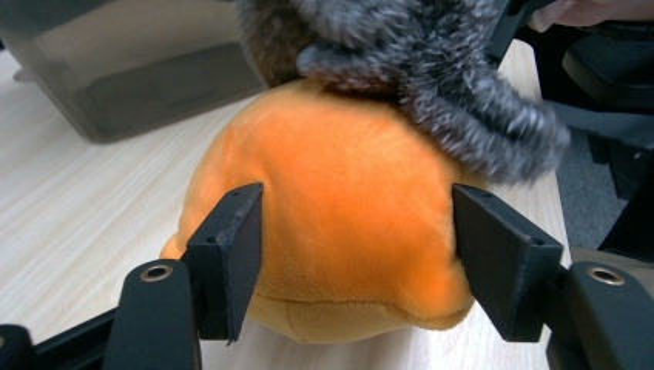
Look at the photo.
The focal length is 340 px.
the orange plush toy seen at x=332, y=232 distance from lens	0.09 m
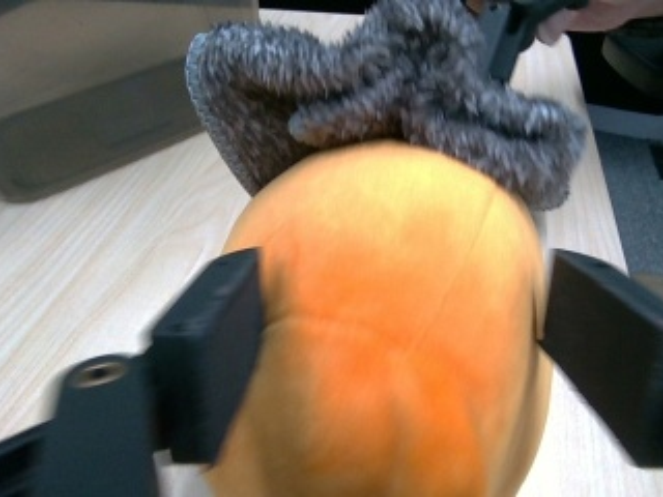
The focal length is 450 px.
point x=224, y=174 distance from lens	0.30 m
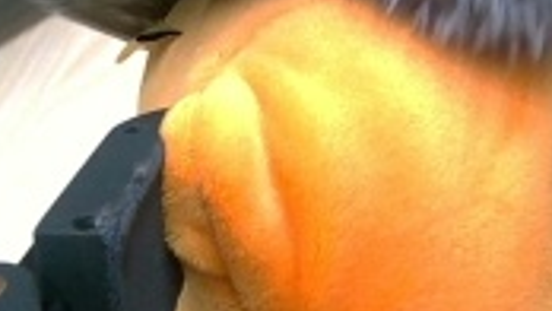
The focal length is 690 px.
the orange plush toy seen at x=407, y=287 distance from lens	0.08 m
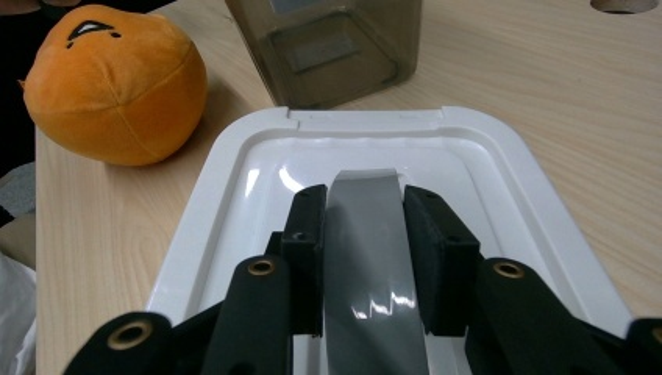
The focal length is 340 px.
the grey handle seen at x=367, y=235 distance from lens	0.09 m
